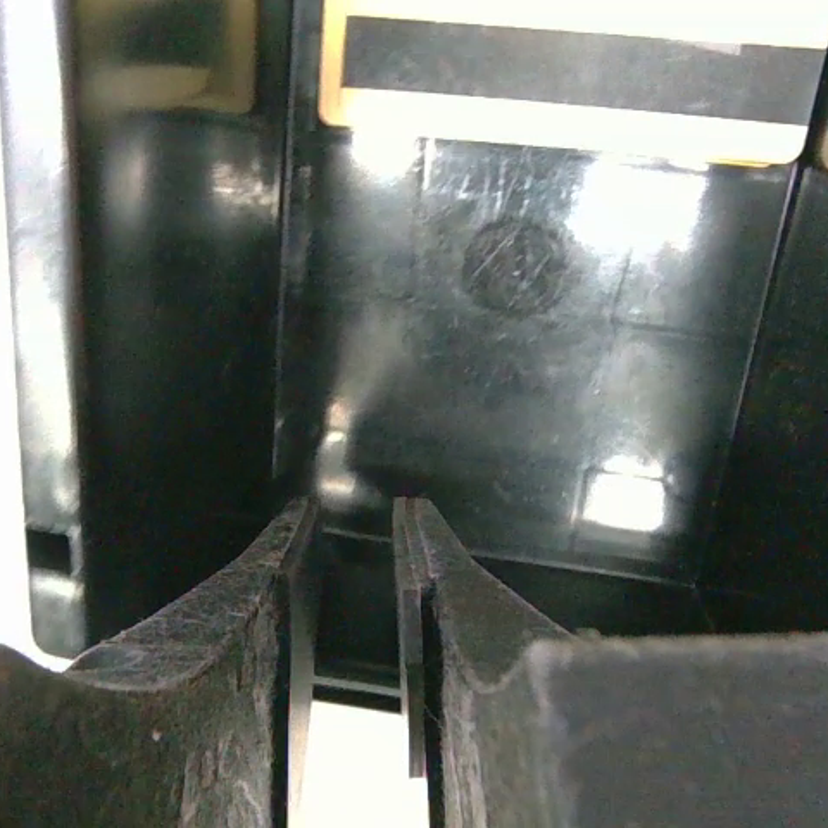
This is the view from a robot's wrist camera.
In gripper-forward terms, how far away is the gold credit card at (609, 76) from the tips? About 5.6 centimeters, forward only.
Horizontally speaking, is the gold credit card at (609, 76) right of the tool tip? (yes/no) yes
